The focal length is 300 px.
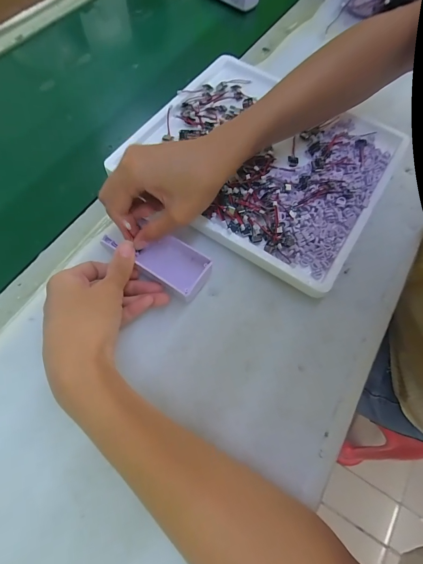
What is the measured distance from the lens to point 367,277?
304mm

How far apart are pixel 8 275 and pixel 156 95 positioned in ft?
1.231

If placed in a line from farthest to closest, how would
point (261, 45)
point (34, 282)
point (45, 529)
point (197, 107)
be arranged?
point (261, 45)
point (197, 107)
point (34, 282)
point (45, 529)

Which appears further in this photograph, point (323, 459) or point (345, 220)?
point (345, 220)

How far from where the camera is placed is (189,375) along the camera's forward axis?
10.15 inches

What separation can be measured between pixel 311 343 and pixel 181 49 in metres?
0.501

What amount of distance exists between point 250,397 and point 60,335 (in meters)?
0.159

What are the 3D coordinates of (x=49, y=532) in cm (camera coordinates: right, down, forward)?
(-11.4, 17.7, 21.1)

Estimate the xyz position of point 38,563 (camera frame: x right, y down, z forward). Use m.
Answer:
(-0.118, 0.191, 0.204)

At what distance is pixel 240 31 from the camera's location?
534mm

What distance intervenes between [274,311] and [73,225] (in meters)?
0.234

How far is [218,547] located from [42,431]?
159 millimetres

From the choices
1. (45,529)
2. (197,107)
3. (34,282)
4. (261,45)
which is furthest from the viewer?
(261,45)

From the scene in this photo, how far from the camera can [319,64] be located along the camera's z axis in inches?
11.20

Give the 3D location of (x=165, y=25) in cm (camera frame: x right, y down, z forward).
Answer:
(-7.6, -42.6, 49.7)

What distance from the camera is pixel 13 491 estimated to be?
0.719 feet

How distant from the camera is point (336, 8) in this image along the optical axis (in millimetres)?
495

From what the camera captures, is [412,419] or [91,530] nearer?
[91,530]

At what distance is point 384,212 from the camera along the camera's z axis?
334 mm

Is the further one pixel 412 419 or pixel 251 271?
pixel 412 419

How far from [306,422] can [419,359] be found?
216mm

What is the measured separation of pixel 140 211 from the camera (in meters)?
0.278

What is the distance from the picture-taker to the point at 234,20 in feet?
1.711
